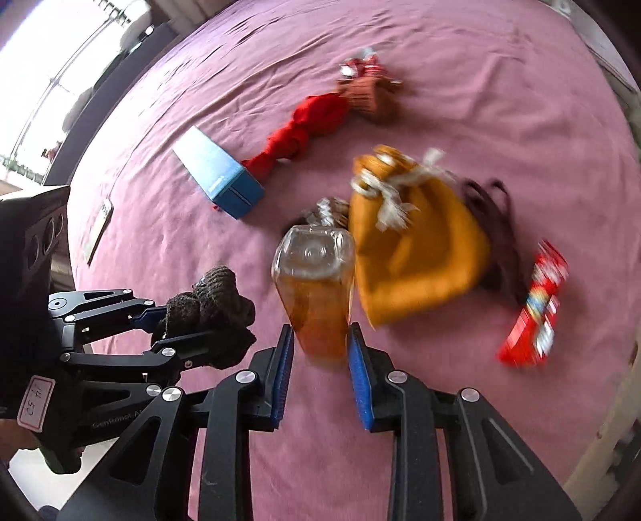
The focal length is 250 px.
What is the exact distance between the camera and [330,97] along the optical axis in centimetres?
20.9

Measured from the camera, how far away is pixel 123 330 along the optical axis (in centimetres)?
12.7

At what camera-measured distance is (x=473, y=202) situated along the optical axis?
160mm

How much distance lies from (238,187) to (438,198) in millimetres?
177

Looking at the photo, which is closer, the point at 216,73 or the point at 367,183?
the point at 367,183

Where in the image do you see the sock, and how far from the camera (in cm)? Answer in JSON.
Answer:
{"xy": [212, 308], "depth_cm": 13.4}

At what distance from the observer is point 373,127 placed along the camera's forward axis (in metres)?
0.232

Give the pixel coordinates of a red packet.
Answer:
(537,304)

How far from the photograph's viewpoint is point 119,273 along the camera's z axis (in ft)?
1.055

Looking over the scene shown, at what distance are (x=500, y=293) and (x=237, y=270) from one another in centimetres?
24.3

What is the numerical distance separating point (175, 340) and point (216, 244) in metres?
0.162

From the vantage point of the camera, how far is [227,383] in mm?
72

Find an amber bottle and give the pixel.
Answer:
[316, 292]

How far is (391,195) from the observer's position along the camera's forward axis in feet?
0.555

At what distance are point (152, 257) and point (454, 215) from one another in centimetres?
36.5

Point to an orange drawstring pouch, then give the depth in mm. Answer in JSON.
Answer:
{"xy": [412, 237], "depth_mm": 173}

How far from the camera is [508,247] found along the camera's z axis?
0.144m

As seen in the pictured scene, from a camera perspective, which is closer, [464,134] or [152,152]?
[464,134]

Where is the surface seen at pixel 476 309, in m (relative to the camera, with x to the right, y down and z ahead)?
(0.125, 0.032, 0.166)

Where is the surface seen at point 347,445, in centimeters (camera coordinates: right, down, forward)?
(2.4, 14.7, 16.7)

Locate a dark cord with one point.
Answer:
(492, 212)

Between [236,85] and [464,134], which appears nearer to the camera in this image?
[464,134]
